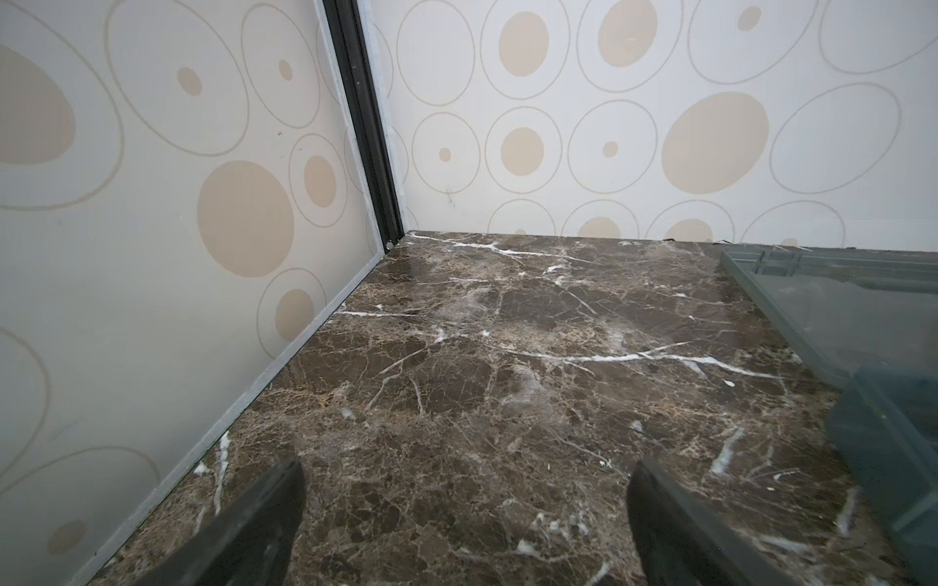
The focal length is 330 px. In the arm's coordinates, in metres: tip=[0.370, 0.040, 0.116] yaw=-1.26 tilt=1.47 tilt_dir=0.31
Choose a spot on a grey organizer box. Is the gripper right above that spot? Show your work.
Grey organizer box: at (851, 303)
Going straight down, the gripper lands: below the picture
Offset right in the picture ≈ 0.341 m
Offset up in the picture ≈ 0.185 m
Picture right, in the arm's axes = (cos(yaw), sin(yaw)) = (cos(-1.26), sin(-1.26)) = (0.306, -0.952)
Picture up, in the arm's axes = (-sin(yaw), cos(yaw)) = (0.952, 0.306)
Move = offset right × picture right + offset up × picture up = 0.341 × (0.306, -0.952) + 0.185 × (0.952, 0.306) = (0.280, -0.268) m
New position = tip + move = (0.370, 0.040) + (0.280, -0.268) = (0.650, -0.228) m
Length of the move = √(0.280² + (-0.268)²) = 0.388 m
Lined up (within 0.02 m)? 0.388 ≥ 0.02, so no
